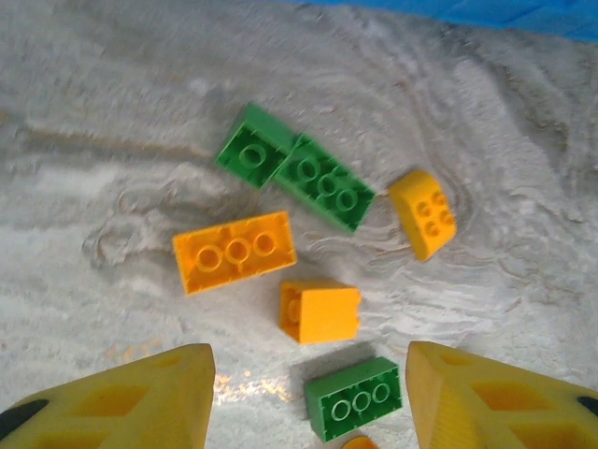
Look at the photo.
In this image, should the gripper shift left or right to widen the gap between itself and the orange lego at pixel (x=220, y=254)?
Right.

How should the gripper move sideways to get away from the green brick at pixel (x=353, y=397): to the left or to the right?
Left.

Which should be considered farther from the gripper's fingertips, the glossy green lego at pixel (x=310, y=173) or the orange-yellow brick at pixel (x=319, y=309)?
The glossy green lego.

Answer up or down. In the frame, which way is the orange-yellow brick at pixel (x=319, y=309) from the green brick at pixel (x=353, y=397)?
Up.

Which is it in the photo: is the orange lego at pixel (x=220, y=254) up or down from the green brick at pixel (x=353, y=397)?
Up.

